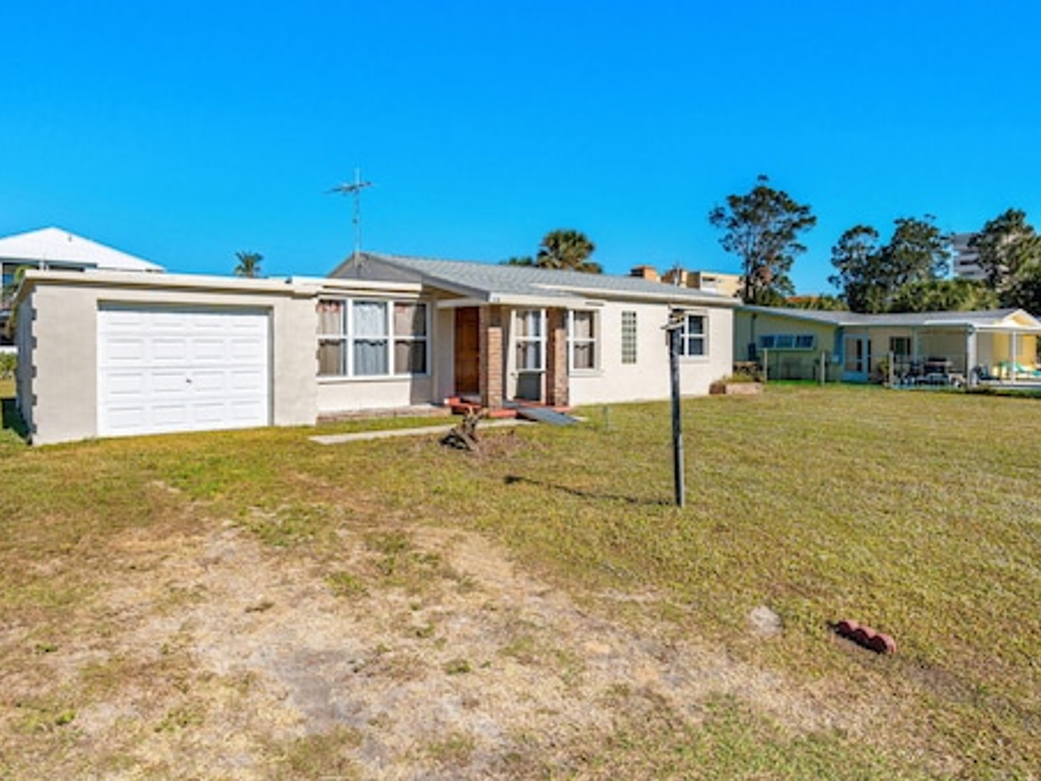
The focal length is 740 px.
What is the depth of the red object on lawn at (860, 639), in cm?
397.7
